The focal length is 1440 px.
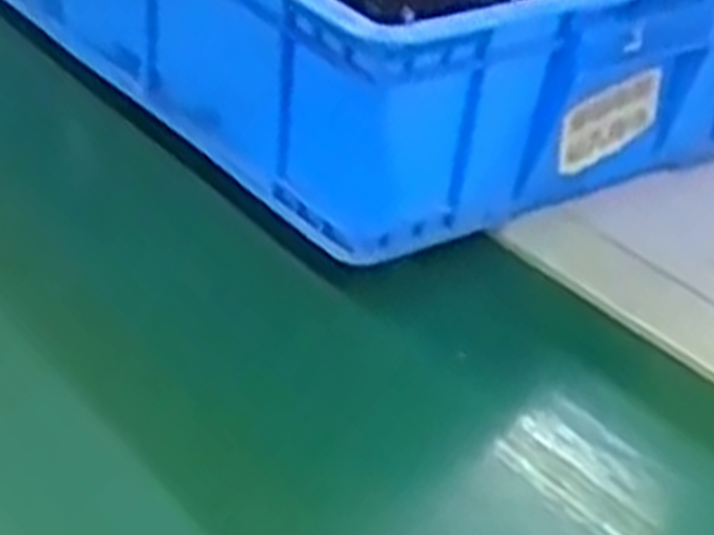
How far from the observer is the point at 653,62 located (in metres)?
0.874

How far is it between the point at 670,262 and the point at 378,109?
0.217 metres

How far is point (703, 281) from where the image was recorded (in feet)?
2.788

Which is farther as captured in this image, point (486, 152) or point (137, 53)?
point (137, 53)

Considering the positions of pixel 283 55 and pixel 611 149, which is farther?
pixel 611 149

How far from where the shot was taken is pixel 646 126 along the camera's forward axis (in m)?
0.911

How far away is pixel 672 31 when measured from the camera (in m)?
0.864

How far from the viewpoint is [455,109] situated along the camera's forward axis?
78.2cm

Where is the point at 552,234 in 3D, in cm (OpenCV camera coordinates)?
(11.6, -2.0, 87.1)

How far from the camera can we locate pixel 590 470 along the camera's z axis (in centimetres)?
69.3

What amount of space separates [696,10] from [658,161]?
0.373ft

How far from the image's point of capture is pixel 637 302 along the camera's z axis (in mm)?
817

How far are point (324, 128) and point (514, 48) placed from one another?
0.112 m

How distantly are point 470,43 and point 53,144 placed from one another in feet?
1.122

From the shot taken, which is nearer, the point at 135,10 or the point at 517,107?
the point at 517,107

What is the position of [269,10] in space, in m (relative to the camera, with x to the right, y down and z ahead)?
(-0.049, -0.144, 0.805)

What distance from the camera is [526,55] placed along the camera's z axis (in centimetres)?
79.6

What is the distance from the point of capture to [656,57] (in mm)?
871

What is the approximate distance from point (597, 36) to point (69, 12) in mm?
369

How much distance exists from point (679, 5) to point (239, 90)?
26.4 cm

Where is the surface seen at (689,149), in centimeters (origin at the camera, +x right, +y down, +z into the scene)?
(21.6, -7.7, 95.5)
